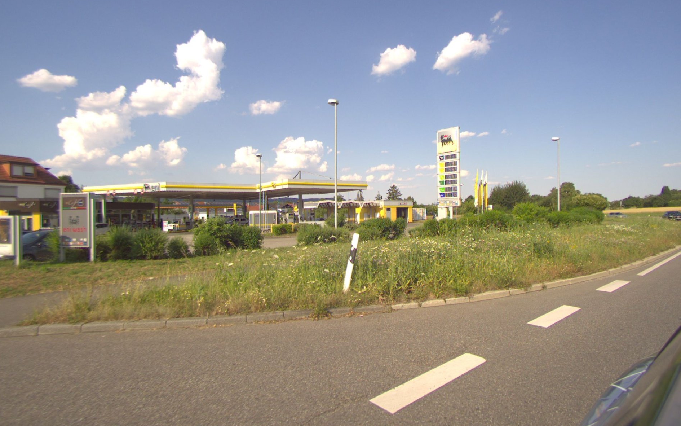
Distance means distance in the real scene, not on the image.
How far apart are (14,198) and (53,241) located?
148 ft

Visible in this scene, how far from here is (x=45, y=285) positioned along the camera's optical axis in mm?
6994

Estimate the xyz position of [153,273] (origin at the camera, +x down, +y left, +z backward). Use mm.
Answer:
(1336, 4282, -8148)

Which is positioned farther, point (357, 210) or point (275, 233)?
point (357, 210)

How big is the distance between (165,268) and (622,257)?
11.8 metres

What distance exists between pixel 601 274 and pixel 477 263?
10.1ft

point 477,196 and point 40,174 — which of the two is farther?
point 477,196

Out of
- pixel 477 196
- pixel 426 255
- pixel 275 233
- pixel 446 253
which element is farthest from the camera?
pixel 477 196

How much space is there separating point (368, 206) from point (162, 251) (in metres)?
60.9

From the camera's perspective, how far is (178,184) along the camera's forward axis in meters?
41.2

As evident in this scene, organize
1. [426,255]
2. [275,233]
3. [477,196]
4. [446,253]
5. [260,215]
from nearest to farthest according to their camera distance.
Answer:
[426,255]
[446,253]
[275,233]
[260,215]
[477,196]

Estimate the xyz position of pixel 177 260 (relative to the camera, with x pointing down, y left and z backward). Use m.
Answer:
(1.34, 4.74, -10.39)

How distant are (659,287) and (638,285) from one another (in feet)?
1.03

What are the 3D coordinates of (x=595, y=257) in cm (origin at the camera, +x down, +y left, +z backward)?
(107, -645, -918)

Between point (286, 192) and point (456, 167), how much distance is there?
30.5 meters

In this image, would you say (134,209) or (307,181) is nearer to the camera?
(307,181)

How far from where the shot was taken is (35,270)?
28.2 ft

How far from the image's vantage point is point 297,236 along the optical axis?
17.5 meters

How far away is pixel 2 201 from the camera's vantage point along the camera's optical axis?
42.6 metres

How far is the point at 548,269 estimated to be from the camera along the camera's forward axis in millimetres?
7818

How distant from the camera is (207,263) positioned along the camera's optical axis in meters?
9.53

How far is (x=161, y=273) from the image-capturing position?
8.26 m

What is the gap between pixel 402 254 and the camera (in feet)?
22.1
